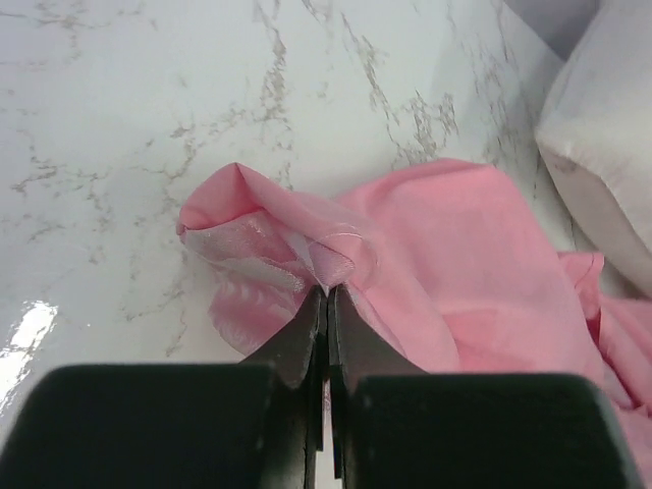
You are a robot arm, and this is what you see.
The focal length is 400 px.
The surface at (427, 213) is how far from the camera (mm)? A rough figure will do. Return JSON.
Answer:
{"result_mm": 306}
camera to the surface at (348, 238) distance pls
(Unit: mm) A rough figure will do. Return JSON.
Answer:
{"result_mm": 141}
How far into the scene is the surface at (476, 194), counting from the camera (mm)? A rough figure will do. Return JSON.
Answer:
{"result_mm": 324}
